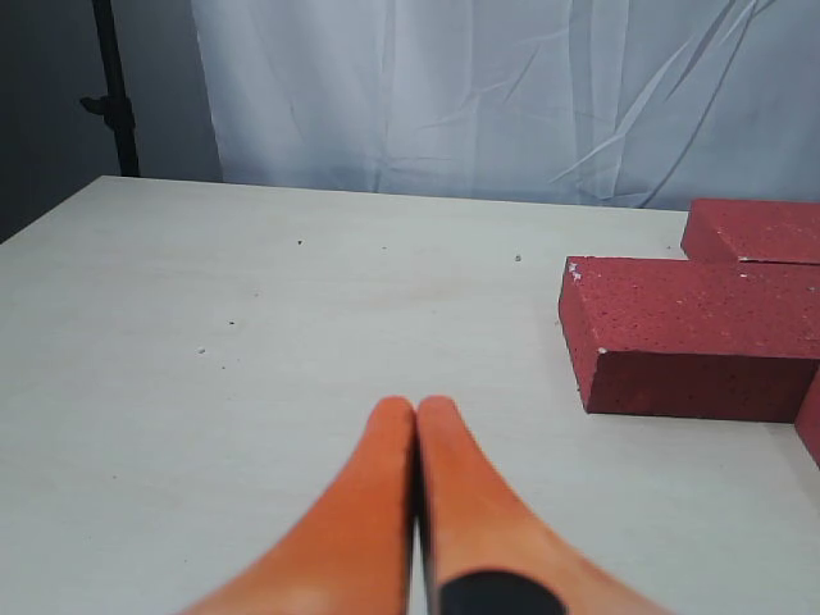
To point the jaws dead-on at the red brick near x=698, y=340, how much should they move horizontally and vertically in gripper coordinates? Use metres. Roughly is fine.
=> Right 0.18 metres; down 0.10 metres.
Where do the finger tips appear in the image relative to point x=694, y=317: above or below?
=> Below.
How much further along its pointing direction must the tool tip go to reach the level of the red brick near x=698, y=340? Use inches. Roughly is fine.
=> 10 inches.
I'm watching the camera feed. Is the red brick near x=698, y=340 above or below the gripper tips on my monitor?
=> Above.
